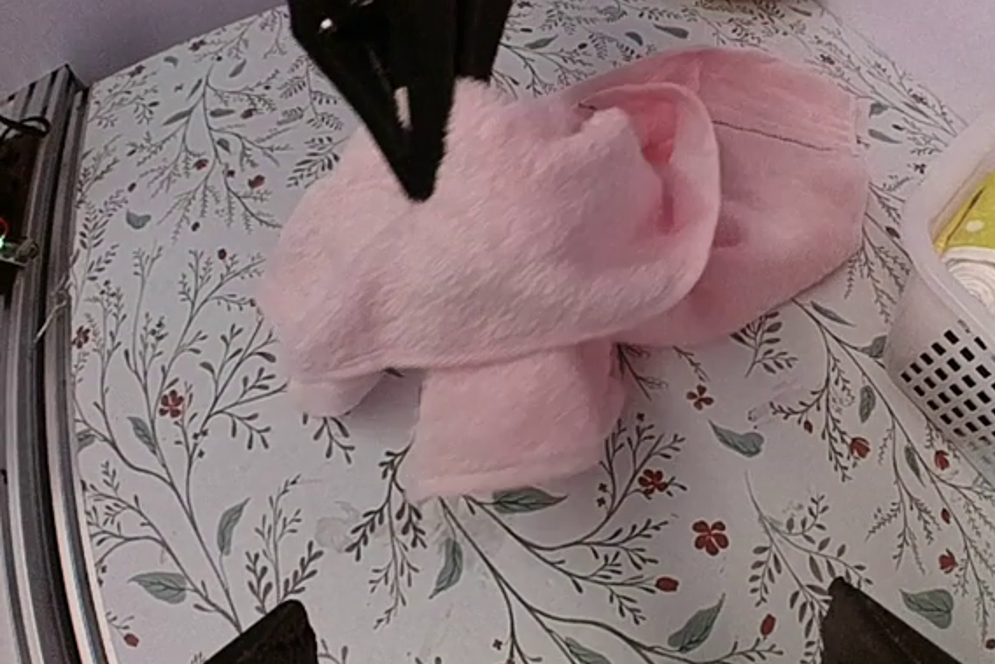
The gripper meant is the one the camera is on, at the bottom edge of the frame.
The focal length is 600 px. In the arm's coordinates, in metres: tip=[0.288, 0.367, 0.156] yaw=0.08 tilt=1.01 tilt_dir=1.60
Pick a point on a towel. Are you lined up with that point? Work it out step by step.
Towel: pixel (994, 242)
Spot straight below the gripper: (547, 656)
Error right in the picture ~ 0.196 m
Error up in the picture ~ 0.140 m
Picture right, in the arm's axes = (cos(yaw), sin(yaw)) = (cos(0.08), sin(0.08)) = (0.997, 0.080)
Picture up, in the arm's axes = (-sin(yaw), cos(yaw)) = (-0.080, 0.997)
Move = error right * picture right + error up * picture up = 0.196 * (0.997, 0.080) + 0.140 * (-0.080, 0.997) = (0.184, 0.155) m
Goal = tip + move = (0.288, 0.367) + (0.184, 0.155) = (0.472, 0.522) m
Length of the move = sqrt(0.184**2 + 0.155**2) = 0.241 m
Lined up (within 0.02 m)? 0.241 >= 0.02, so no
